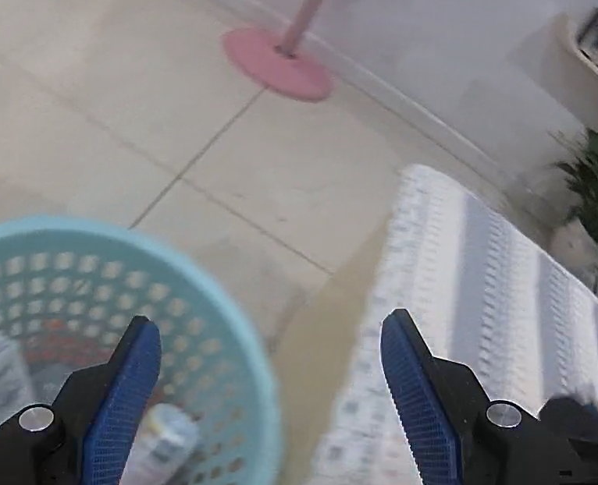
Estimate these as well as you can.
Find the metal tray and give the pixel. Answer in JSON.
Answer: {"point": null}
Point to a cloth-covered table. Answer in JSON.
Answer: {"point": [507, 281]}
Locate the pink coat stand with one point. Answer in JSON.
Answer: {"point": [281, 63]}
Less than 700mm from the camera: is that where the surface at x=477, y=119 is? Answer in JSON.
Answer: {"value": false}
